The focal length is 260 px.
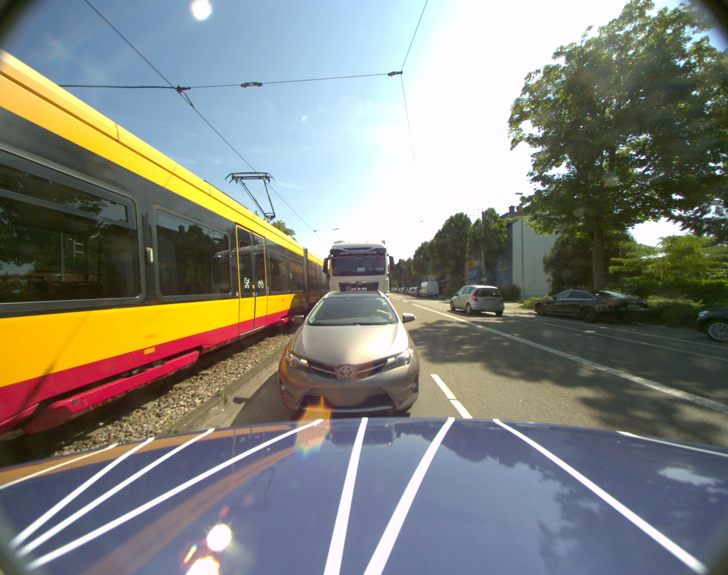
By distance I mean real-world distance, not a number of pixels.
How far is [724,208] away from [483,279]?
62.5 feet

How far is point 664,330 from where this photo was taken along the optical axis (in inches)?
382

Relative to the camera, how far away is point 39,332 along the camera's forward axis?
2123 millimetres

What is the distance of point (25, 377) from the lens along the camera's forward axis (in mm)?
2048

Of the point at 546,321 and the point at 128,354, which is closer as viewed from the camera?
the point at 128,354

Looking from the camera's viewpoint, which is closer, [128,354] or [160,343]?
[128,354]

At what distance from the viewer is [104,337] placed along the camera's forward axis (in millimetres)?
2651

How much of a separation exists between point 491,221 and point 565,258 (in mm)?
12201

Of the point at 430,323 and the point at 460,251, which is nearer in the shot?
the point at 430,323

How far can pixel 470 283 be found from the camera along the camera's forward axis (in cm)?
3786

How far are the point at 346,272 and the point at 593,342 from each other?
8854 millimetres

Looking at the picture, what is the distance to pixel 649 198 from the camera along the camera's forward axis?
14.4m

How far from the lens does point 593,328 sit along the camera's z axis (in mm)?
10447

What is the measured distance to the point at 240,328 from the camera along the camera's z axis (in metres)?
5.49

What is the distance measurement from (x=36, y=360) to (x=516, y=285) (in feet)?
117

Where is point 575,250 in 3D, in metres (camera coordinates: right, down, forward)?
(15.91, -3.01, 19.32)

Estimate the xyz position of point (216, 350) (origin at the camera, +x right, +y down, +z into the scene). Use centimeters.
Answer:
(-272, 109, 467)

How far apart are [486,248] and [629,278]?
533 inches

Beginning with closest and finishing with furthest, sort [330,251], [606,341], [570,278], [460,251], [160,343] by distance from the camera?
[160,343], [606,341], [330,251], [570,278], [460,251]

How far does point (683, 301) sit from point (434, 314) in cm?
1025

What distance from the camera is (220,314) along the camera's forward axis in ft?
15.6

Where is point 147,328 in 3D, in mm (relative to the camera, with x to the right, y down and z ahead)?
(-2709, 471, 3176)

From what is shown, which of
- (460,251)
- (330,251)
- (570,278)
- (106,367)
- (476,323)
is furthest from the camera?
(460,251)
